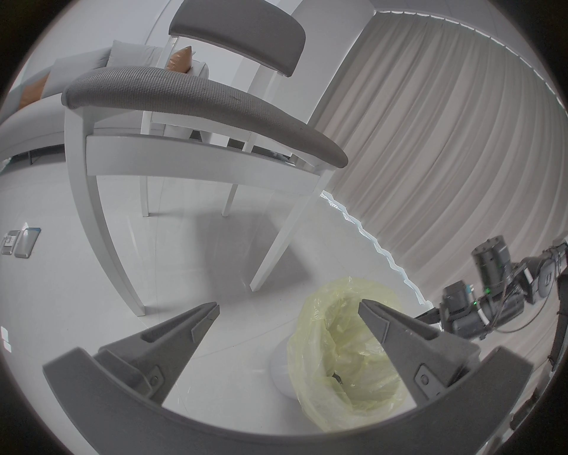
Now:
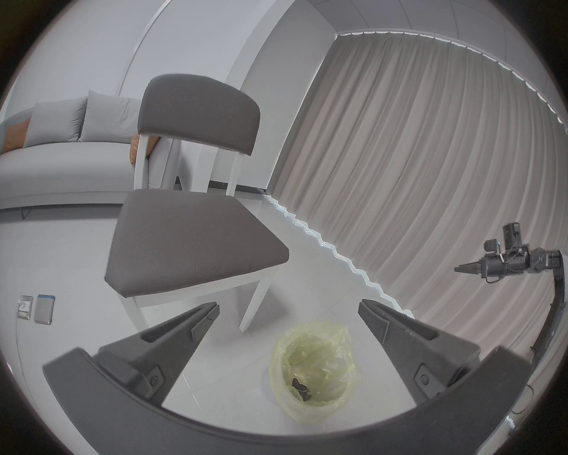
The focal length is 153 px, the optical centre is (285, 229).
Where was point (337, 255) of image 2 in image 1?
[363, 231]
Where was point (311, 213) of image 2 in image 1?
[338, 184]
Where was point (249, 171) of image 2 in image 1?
hidden
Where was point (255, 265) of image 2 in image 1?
[306, 138]
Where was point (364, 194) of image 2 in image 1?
[398, 169]
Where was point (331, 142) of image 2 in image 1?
[367, 111]
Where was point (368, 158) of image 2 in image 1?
[407, 130]
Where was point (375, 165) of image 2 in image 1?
[413, 139]
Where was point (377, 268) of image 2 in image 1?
[405, 251]
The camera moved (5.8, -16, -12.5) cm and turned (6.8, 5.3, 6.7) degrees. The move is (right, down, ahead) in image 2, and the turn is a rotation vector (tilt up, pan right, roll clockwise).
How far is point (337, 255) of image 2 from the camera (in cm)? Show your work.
Match in image 1: (363, 231)
Lens distortion: too large to triangulate
Depth: about 148.3 cm
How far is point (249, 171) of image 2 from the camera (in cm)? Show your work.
Match in image 1: hidden, so can't triangulate
Depth: about 192.6 cm
